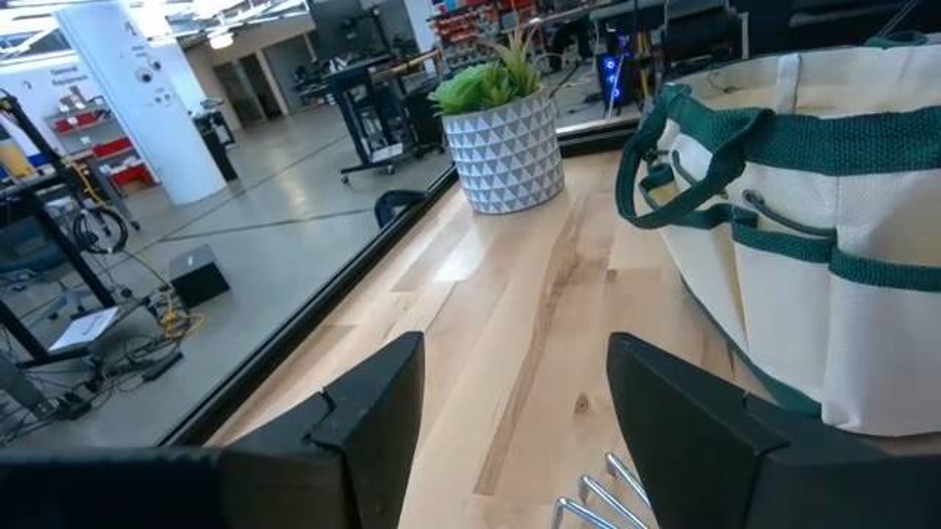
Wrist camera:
Tell me which way, left or right, the TCP should go for the bag at <796, 137>.

right

How far does the camera sit from the bag at <796, 137>? (in millimetres) Roughly is fine. Just the number.

168

